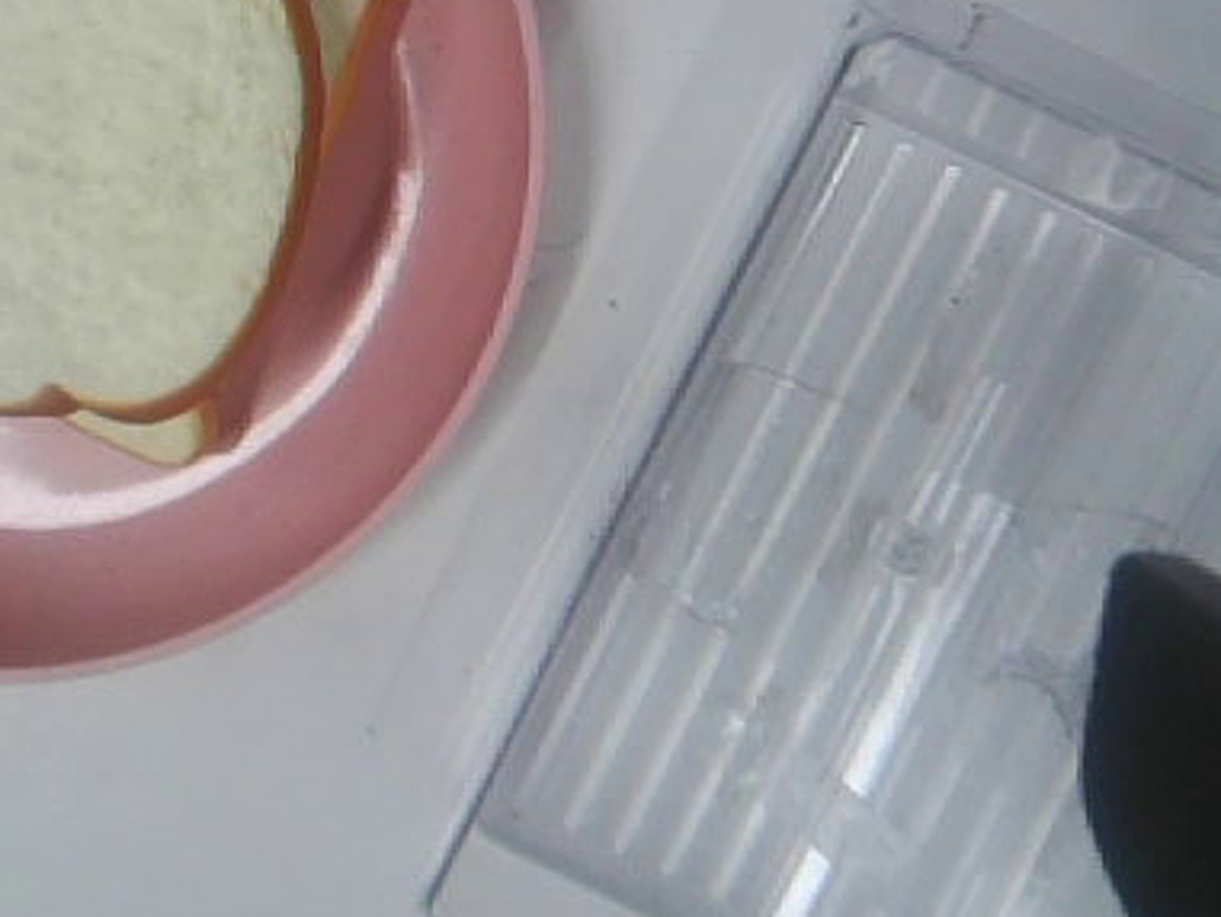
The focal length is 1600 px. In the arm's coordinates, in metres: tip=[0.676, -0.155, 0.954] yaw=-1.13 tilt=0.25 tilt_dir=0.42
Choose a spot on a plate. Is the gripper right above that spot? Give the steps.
Plate: pixel (427, 373)
Spot straight below the gripper: (461, 331)
Offset right in the image ≈ -0.007 m
Offset up in the image ≈ -0.009 m
Image right, in the arm's axes = (cos(yaw), sin(yaw)) = (cos(-1.13), sin(-1.13)) = (0.427, -0.904)
Image up, in the arm's axes = (-sin(yaw), cos(yaw)) = (0.904, 0.427)
Move = offset right · image right + offset up · image up = -0.007 · (0.427, -0.904) + (-0.009) · (0.904, 0.427) = (-0.011, 0.002) m
Goal = tip + move = (0.676, -0.155) + (-0.011, 0.002) = (0.665, -0.153) m
Length of the move = √((-0.011)² + 0.002²) = 0.011 m
Lined up (within 0.02 m)? 0.011 < 0.02, so yes
